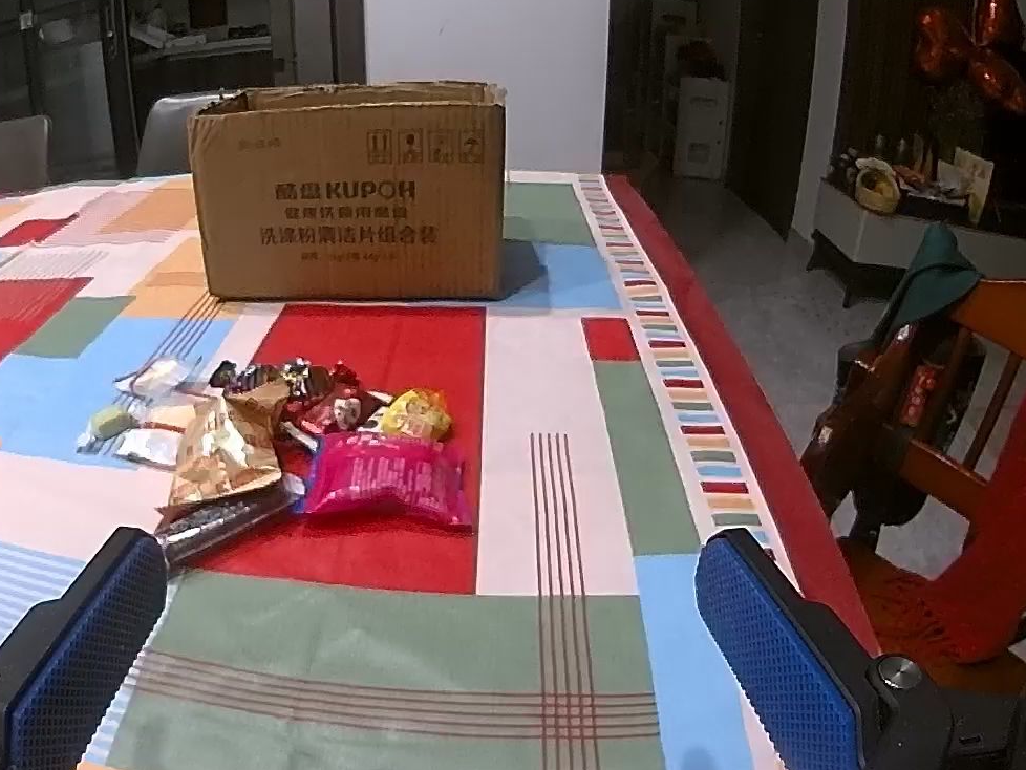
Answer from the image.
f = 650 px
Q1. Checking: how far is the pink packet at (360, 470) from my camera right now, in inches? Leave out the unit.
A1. 11.7

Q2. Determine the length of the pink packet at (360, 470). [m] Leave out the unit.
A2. 0.074

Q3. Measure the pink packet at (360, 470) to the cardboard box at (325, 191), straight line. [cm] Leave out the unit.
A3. 23.6

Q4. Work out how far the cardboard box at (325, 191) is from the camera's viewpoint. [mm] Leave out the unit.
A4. 457

